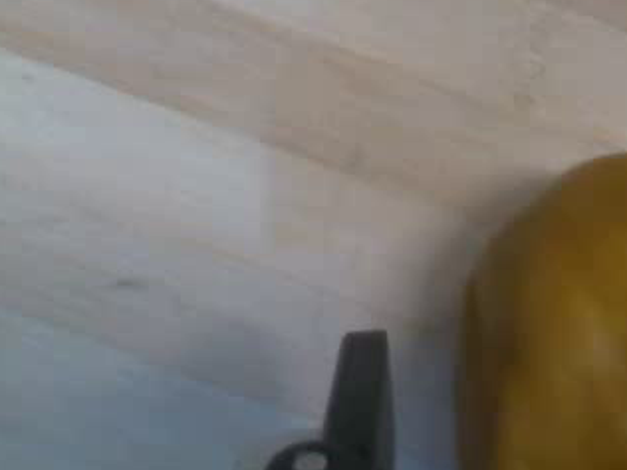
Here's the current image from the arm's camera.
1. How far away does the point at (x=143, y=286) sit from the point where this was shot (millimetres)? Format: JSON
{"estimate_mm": 241}
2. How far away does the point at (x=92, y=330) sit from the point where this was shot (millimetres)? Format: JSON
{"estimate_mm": 241}
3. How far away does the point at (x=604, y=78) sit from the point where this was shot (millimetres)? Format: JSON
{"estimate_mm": 238}
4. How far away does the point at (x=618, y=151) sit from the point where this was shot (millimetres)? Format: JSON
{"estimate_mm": 237}
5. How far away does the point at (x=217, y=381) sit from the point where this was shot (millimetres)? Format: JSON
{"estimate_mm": 240}
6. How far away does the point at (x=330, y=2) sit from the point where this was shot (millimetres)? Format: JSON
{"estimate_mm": 242}
